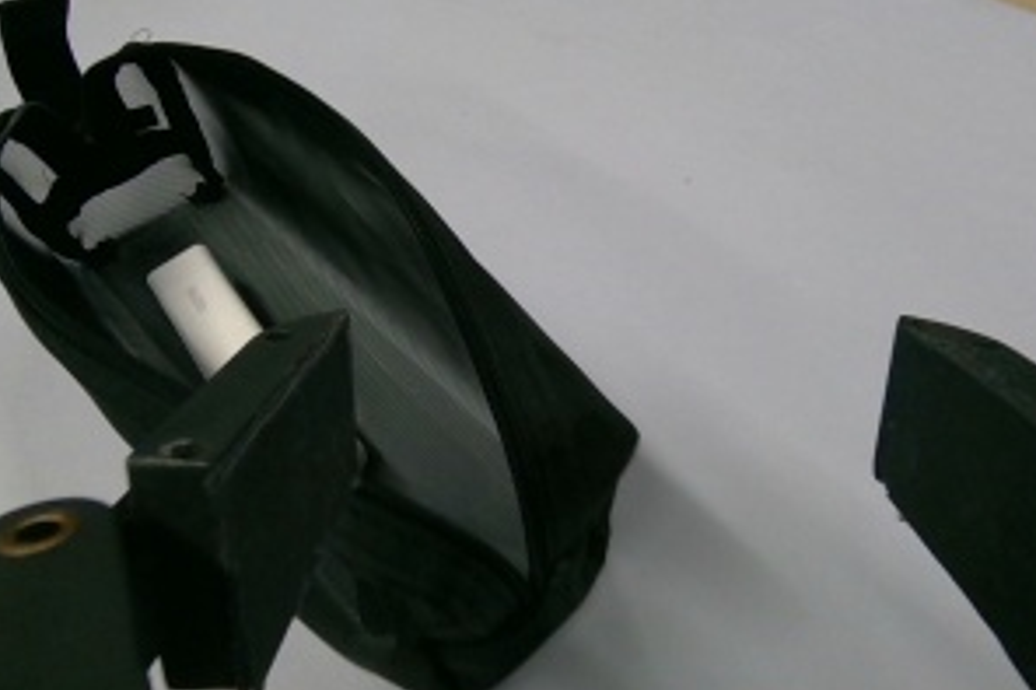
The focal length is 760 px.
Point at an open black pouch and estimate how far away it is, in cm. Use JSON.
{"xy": [379, 408], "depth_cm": 21.8}
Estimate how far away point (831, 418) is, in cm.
21.1
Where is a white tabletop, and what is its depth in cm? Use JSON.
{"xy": [782, 127], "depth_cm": 28.5}
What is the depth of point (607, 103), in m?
0.297
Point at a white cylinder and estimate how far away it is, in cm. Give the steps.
Position in the image: (201, 309)
Edges: (175, 327), (232, 287)
Apparent size = sqrt((232 - 175)^2 + (327 - 287)^2) = 70 px
Real size ≈ 2.1 cm
Depth = focal length * real size / apparent size = 760 * 2.1 / 70 = 22.8 cm
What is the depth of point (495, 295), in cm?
15.1
